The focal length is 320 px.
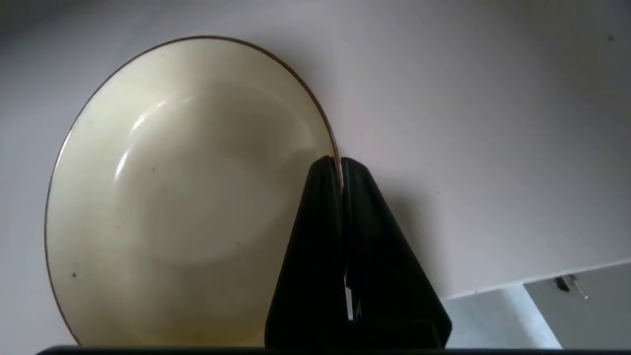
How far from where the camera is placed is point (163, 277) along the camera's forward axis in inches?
6.45

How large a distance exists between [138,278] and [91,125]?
0.273 ft

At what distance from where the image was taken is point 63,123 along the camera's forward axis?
20.0 cm

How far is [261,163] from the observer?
0.534 ft

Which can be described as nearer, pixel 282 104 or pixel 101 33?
pixel 282 104

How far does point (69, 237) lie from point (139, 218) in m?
0.032

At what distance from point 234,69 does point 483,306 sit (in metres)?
0.498

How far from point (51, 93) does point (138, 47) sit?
6.7cm

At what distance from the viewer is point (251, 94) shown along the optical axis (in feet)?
0.527

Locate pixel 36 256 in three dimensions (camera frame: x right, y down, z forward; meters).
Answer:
(-0.157, 0.045, 0.182)

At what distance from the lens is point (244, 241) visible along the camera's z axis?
0.525ft

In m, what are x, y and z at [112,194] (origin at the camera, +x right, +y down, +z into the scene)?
(-0.108, 0.009, 0.173)

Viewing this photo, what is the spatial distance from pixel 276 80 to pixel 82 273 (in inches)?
5.23

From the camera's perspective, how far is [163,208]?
0.567 feet

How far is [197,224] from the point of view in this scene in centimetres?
16.7

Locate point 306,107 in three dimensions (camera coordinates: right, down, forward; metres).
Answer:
(-0.003, -0.032, 0.148)

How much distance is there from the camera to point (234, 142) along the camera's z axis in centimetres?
16.8

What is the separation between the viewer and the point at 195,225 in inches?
6.59

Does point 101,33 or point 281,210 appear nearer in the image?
point 281,210

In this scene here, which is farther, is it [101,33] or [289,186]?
[101,33]

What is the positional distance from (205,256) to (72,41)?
177 mm
